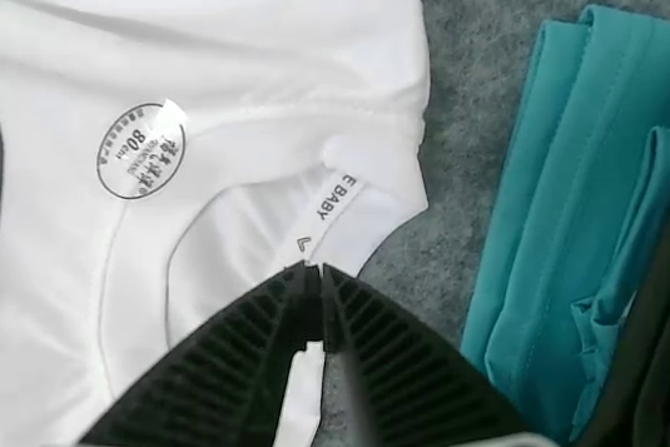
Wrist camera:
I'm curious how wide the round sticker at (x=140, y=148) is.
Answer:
2.2cm.
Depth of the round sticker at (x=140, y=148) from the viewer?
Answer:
16.6cm.
